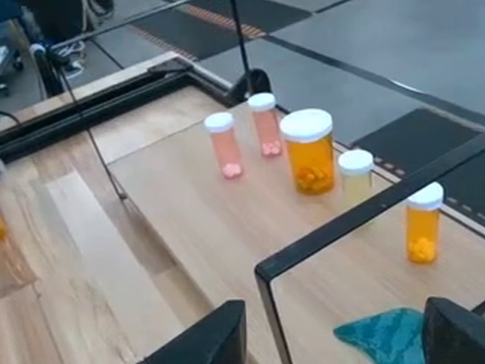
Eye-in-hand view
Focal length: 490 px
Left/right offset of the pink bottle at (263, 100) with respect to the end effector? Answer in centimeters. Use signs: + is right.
-3.9
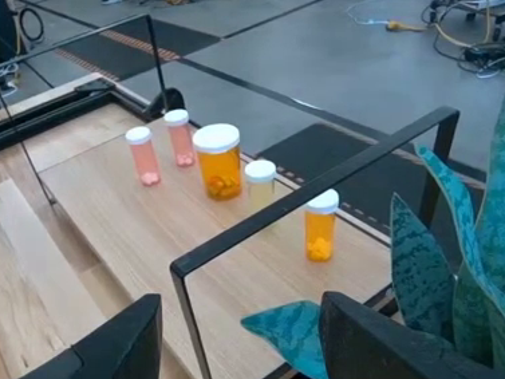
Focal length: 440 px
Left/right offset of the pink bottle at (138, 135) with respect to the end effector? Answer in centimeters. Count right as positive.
-7.8
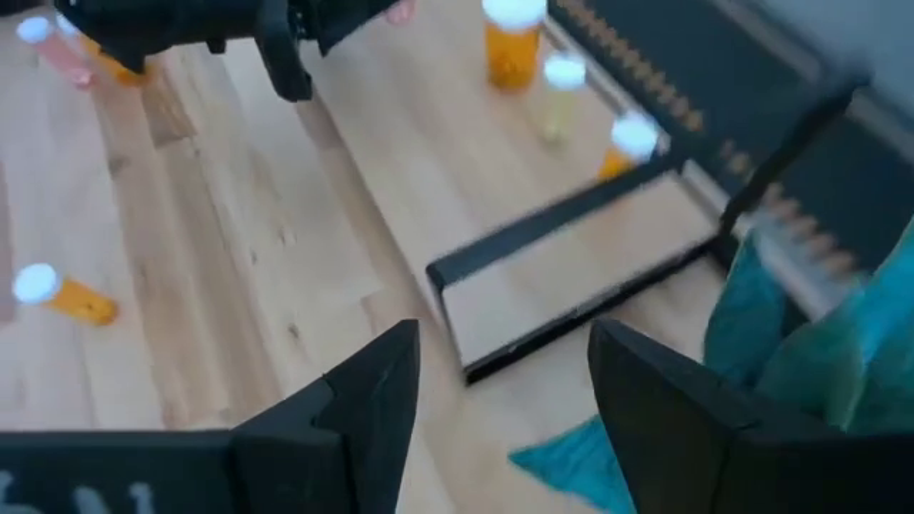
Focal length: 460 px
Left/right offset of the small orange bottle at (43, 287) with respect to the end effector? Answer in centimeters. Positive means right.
-28.3
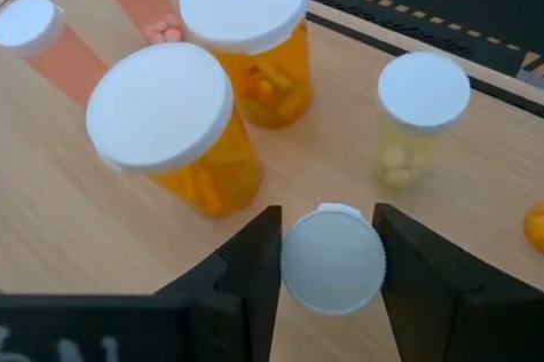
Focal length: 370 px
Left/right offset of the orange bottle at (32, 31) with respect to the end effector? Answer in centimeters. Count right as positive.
-11.0
